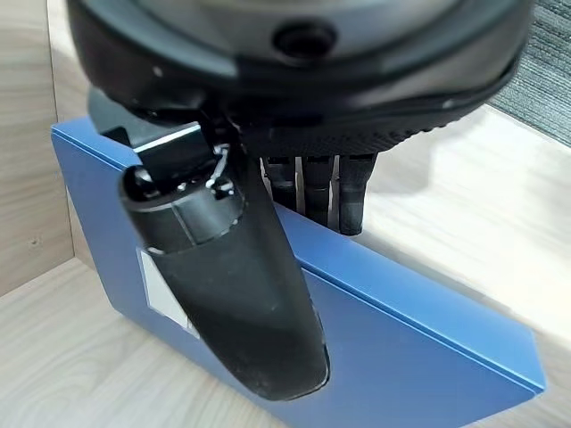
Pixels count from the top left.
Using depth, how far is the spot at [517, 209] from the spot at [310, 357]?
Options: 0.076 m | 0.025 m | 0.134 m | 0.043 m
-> 0.134 m
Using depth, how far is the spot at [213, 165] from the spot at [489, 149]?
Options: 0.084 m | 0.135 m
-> 0.135 m
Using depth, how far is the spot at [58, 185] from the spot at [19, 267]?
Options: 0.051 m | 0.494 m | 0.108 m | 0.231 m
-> 0.108 m
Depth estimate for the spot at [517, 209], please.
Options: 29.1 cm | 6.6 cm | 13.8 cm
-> 13.8 cm
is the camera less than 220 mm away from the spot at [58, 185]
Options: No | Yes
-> No
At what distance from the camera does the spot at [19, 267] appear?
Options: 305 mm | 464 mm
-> 305 mm
